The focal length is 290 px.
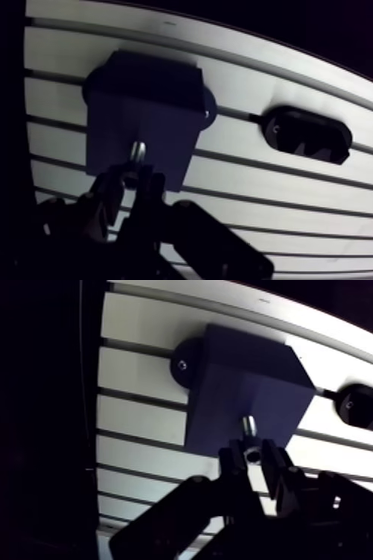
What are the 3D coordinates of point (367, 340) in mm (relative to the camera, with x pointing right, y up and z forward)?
(169, 76, 222)

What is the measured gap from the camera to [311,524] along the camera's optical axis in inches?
3.49

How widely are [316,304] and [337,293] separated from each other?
0.023m

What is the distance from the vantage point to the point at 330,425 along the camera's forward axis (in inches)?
10.93

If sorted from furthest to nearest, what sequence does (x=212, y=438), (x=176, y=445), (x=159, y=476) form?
(x=159, y=476)
(x=176, y=445)
(x=212, y=438)

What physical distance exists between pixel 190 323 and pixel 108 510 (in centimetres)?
27.2

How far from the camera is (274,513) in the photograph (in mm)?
356

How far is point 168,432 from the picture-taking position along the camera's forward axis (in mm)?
292

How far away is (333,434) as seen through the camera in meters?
0.284

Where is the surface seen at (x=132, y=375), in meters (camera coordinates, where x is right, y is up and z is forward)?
(-0.050, 0.041, 0.257)

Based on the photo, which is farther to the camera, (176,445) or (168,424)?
(176,445)

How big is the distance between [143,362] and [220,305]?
0.277 feet

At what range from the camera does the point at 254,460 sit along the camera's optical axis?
0.169m

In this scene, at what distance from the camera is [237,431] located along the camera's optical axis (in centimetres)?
19.7

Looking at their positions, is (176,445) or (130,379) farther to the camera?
(176,445)

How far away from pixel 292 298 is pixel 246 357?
80 millimetres

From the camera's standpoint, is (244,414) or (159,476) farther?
(159,476)

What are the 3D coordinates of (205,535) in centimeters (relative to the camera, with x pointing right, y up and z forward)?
(2.6, -16.9, 39.3)

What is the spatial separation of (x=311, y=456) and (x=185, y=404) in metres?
0.155

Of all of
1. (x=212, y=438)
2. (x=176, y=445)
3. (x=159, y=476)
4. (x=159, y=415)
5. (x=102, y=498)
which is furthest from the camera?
(x=102, y=498)

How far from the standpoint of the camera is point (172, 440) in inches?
11.70

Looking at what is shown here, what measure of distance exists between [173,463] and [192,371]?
120mm

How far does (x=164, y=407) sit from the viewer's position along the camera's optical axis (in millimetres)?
276
